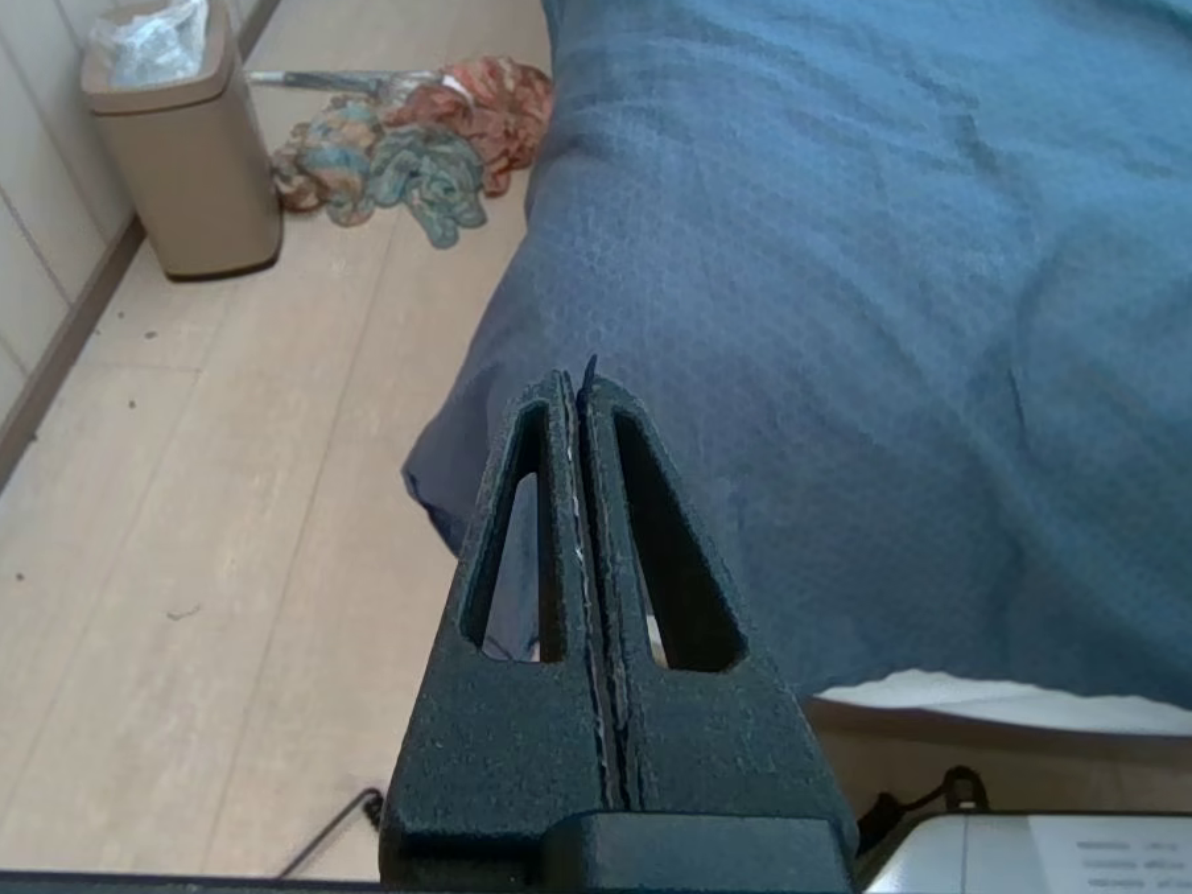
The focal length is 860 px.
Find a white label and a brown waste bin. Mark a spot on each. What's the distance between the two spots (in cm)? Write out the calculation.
White label: at (1109, 856), depth ≈ 51.2 cm
Brown waste bin: at (176, 126), depth ≈ 107.0 cm
Offset across the image ≈ 99.9 cm
Depth offset = 107.0 - 51.2 = 55.8 cm
Total distance = √(offset across the image² + depth offset²) = √(99.9² + 55.8²) = 114.4 cm
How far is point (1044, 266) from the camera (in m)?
0.35
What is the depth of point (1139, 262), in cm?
35.0
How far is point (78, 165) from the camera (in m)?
1.19
